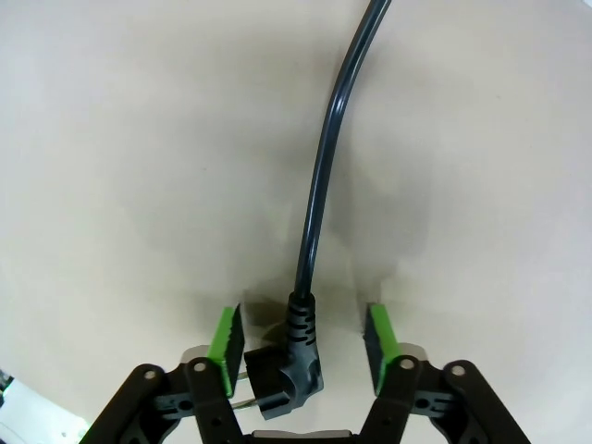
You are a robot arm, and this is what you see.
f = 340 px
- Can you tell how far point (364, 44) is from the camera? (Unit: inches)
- about 4.2 inches
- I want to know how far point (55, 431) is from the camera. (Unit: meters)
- about 0.324 meters
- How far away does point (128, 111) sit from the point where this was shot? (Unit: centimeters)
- about 12.7 centimeters
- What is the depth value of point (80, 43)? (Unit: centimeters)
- about 11.5 centimeters
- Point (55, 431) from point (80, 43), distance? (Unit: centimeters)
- about 48.9 centimeters
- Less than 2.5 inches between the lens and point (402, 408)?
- no
